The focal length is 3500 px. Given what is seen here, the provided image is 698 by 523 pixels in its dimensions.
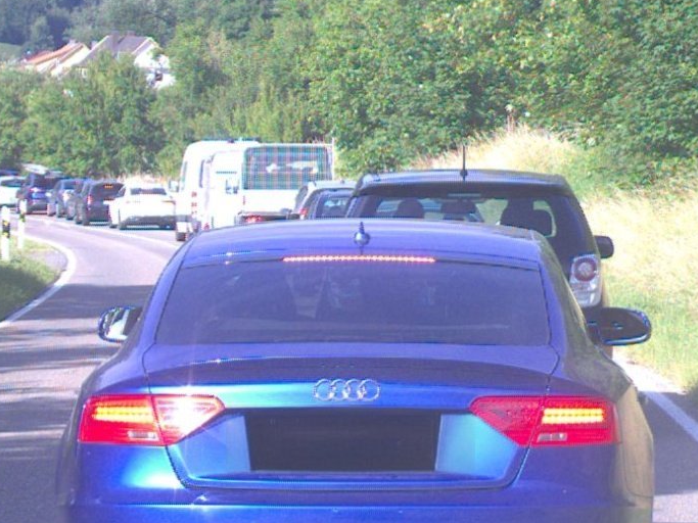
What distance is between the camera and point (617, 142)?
229ft

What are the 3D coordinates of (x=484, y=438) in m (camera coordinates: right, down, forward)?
(0.38, 0.50, 9.88)

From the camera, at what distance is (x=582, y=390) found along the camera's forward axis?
992 centimetres

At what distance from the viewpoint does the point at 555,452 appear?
988cm

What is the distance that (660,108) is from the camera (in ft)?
208

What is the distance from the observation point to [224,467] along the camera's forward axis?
989 centimetres

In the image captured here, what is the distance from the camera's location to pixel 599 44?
68.1 metres

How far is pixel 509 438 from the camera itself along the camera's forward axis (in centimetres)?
986

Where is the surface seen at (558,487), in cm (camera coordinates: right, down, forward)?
(59, 63, 987)

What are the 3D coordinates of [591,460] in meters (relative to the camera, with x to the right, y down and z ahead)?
(0.69, 0.56, 9.94)

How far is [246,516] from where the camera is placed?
388 inches

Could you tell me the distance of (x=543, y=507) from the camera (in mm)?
9873
